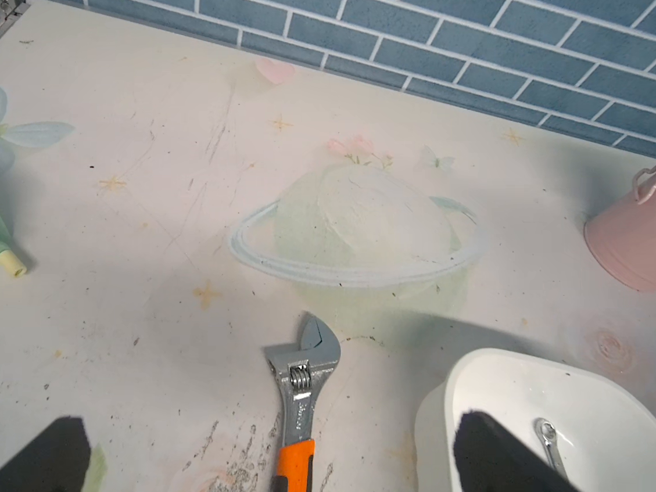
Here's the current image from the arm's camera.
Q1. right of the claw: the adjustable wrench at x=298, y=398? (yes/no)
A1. Yes

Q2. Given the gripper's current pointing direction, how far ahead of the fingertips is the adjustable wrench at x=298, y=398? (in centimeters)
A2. The fingertips would come level with the adjustable wrench at x=298, y=398 after a forward move of 12.7 centimeters.

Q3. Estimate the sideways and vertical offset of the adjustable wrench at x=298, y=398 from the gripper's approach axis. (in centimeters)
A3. In the gripper frame, pointing the fingers straight at the adjustable wrench at x=298, y=398 calls for a shift of 2.0 centimeters right and 15.9 centimeters down.

